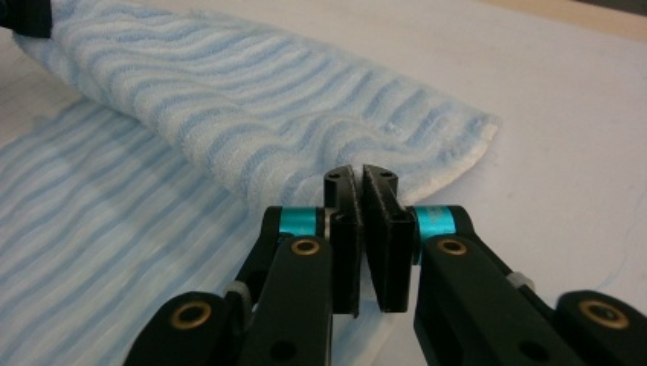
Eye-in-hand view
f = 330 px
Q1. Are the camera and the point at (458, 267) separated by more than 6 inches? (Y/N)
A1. N

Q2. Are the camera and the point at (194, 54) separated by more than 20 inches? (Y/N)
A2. N

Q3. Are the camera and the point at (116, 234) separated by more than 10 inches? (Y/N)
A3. N

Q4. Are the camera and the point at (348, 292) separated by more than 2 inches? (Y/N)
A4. Y

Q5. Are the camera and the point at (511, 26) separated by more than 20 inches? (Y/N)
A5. N

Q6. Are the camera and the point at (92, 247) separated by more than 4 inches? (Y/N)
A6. Y

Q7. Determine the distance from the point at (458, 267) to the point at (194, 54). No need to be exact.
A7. The distance is about 8 inches.

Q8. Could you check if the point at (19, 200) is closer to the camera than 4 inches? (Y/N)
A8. N

